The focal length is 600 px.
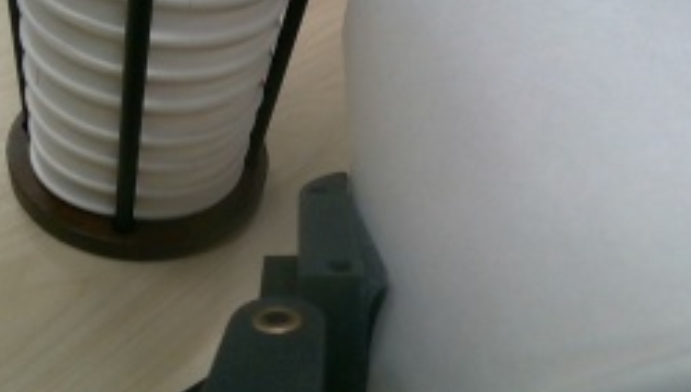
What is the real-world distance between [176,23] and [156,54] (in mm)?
11

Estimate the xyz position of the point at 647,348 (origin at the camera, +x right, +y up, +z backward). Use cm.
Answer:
(2.3, -1.2, -4.8)

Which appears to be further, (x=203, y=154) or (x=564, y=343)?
(x=203, y=154)

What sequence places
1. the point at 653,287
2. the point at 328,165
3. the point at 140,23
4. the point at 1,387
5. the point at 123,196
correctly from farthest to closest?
the point at 328,165 → the point at 123,196 → the point at 1,387 → the point at 140,23 → the point at 653,287

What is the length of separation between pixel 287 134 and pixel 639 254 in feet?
0.844

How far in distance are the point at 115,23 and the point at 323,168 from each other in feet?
0.467

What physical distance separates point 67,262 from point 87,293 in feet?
0.051

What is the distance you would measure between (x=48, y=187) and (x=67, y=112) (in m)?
0.043

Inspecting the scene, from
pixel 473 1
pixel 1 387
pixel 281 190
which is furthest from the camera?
pixel 281 190

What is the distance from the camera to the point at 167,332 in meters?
0.210

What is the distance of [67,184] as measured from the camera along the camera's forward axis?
0.213 metres

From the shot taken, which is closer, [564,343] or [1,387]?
[564,343]

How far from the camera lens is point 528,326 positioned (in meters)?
0.056

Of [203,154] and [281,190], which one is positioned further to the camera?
[281,190]

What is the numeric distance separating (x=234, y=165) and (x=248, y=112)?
0.026 m

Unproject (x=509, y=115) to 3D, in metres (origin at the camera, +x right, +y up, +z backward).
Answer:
(0.017, 0.009, -0.066)

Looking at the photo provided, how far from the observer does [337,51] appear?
0.365 m

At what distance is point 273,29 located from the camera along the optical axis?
0.668ft

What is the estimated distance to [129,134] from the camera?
0.183m

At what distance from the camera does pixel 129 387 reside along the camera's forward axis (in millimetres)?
193

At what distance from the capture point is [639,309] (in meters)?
0.049

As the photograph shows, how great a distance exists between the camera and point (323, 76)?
344mm

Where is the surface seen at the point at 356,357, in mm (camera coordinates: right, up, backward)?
(1, -21, -79)
